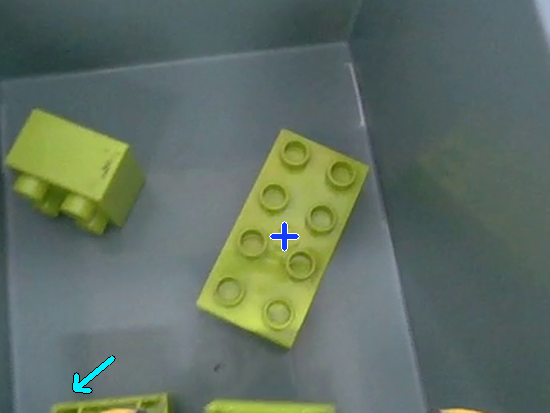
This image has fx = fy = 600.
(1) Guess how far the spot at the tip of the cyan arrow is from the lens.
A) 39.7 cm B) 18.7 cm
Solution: B
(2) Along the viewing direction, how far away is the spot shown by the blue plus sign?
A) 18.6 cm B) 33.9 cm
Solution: A
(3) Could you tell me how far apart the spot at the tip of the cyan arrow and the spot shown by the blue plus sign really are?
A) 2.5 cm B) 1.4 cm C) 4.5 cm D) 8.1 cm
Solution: D
